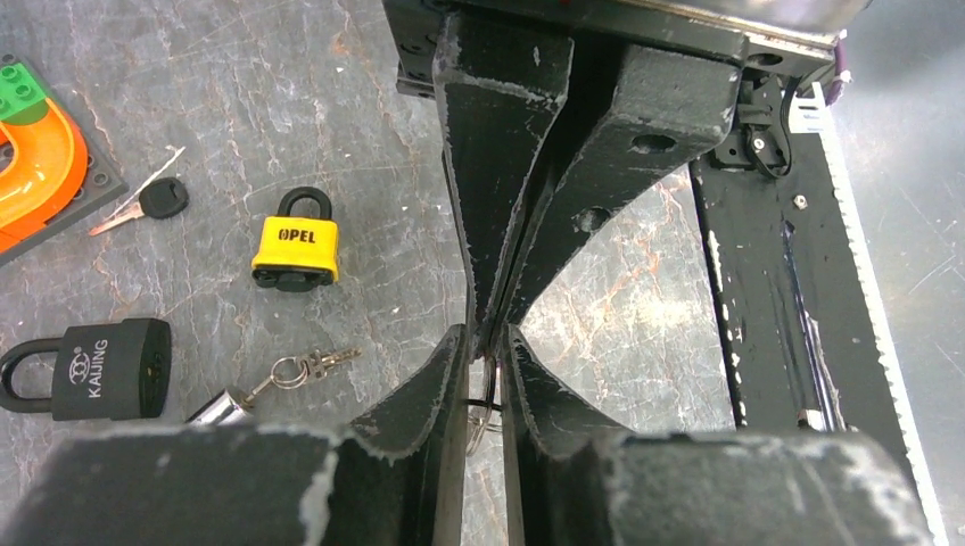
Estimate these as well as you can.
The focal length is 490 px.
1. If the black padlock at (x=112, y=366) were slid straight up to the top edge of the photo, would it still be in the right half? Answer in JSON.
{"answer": "no"}
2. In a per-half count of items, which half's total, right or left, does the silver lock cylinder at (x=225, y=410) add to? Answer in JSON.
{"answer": "left"}
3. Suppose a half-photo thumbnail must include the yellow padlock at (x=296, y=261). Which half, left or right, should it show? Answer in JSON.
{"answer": "left"}
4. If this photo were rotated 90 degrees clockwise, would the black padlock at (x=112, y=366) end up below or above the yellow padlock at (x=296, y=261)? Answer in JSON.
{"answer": "above"}
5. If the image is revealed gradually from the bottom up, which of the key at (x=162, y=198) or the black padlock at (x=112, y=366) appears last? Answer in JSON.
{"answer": "the key"}
